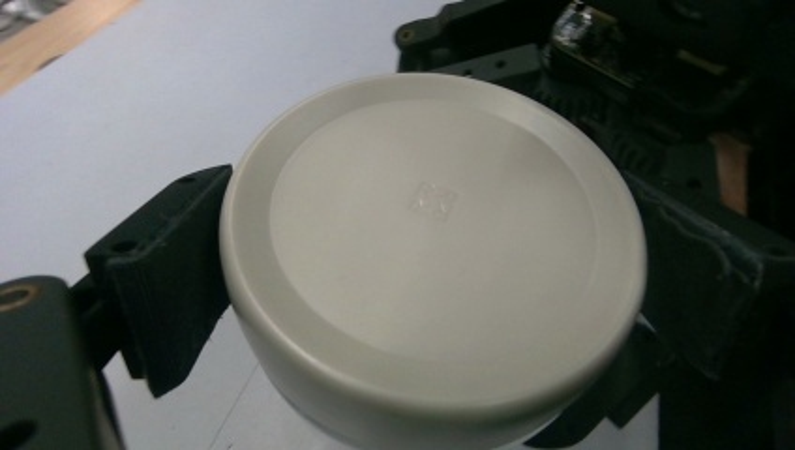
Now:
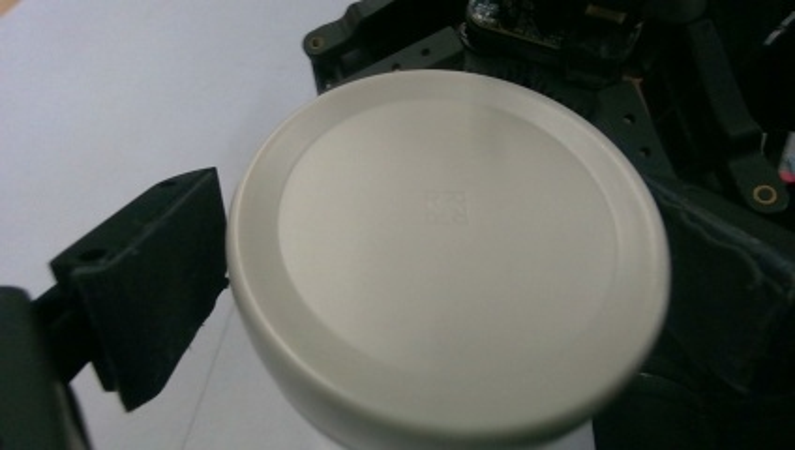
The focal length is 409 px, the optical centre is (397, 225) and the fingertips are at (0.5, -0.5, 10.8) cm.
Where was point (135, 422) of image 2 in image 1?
[163, 409]
